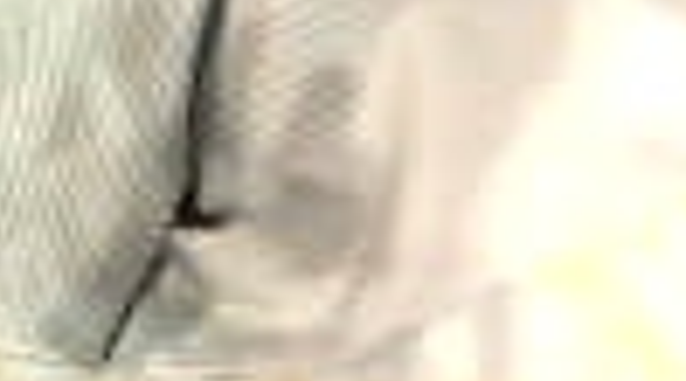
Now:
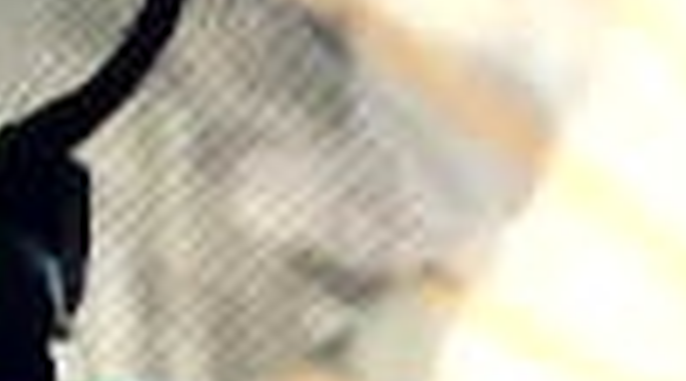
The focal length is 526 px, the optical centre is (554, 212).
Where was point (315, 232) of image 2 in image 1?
[650, 135]
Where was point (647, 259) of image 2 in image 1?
out of view
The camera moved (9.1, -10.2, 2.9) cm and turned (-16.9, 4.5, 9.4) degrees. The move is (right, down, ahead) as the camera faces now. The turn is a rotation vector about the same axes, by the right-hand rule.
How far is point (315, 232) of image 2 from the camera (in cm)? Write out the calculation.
Same point in image 1: (650, 135)
Lens distortion: too large to triangulate
Depth by eye: about 16.3 cm
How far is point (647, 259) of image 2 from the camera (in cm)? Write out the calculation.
Same point in image 1: out of view, so can't triangulate
Depth by eye: about 21.0 cm
